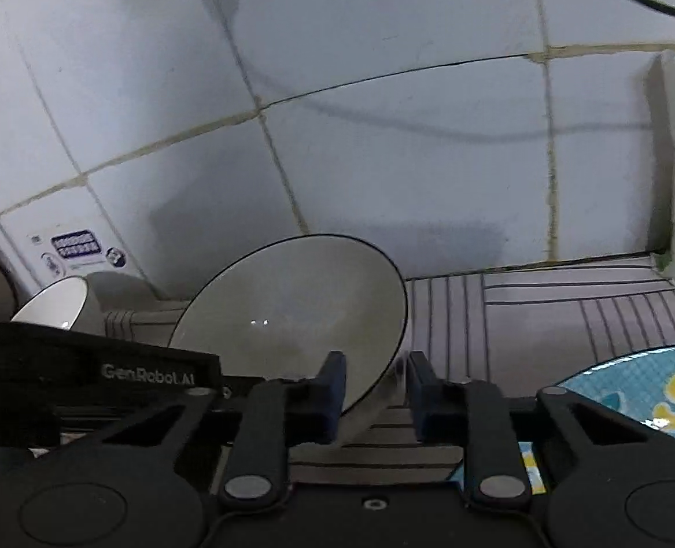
In the real scene, the point at column 28, row 251 and the point at column 179, row 189 are separated by 212 mm, point to point.
The distance between the lens and the point at column 179, row 189 is 261 mm.
Weighing the point at column 28, row 251 against the point at column 117, row 45 for camera distance, the nearer is the point at column 117, row 45.
The point at column 640, row 539 appears at a camera distance of 37 mm.
The distance between the lens and the point at column 538, row 344 is 202 mm.
The point at column 117, row 45 lies at a distance from the point at column 538, row 344 of about 282 mm.
